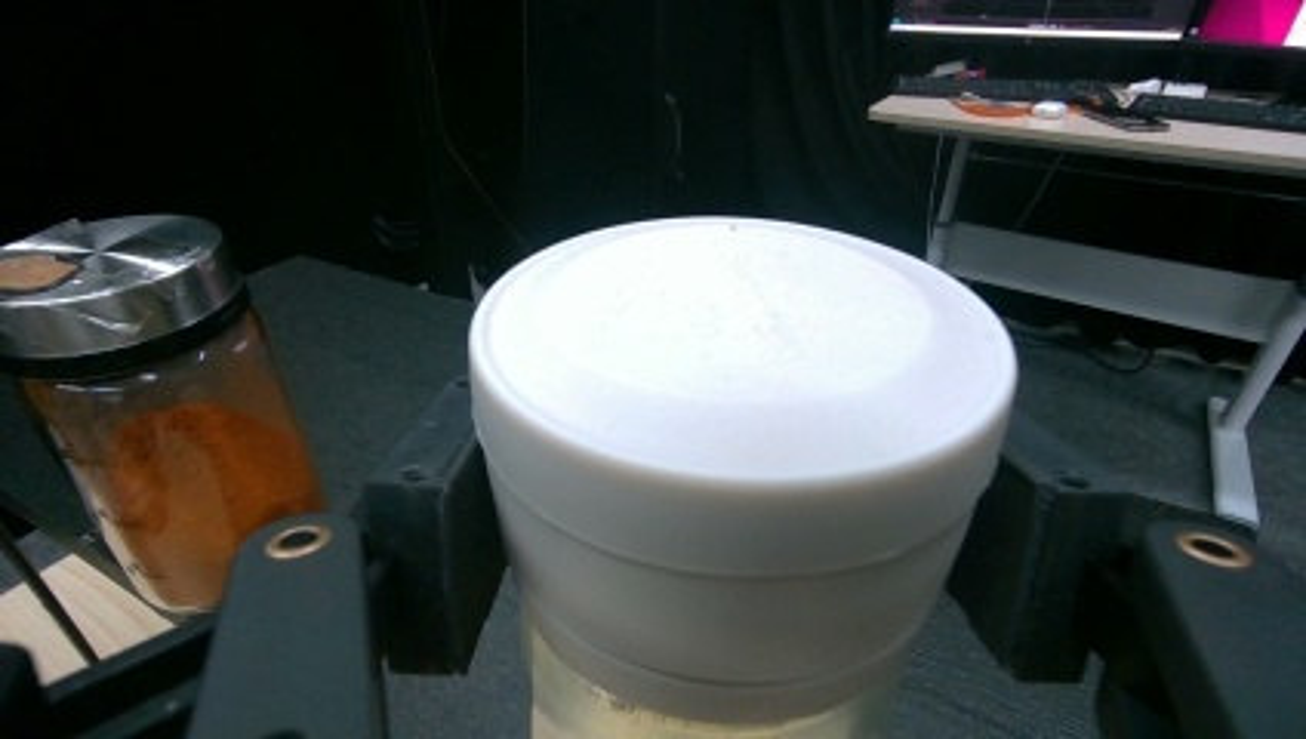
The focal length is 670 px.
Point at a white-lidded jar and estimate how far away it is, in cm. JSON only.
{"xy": [740, 448], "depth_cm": 5.9}
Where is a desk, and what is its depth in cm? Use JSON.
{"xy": [1110, 140], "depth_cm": 126.2}
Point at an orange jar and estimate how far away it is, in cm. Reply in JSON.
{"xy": [146, 417], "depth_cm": 16.2}
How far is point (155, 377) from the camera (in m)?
0.16
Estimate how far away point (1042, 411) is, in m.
1.93
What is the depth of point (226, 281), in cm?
16.8
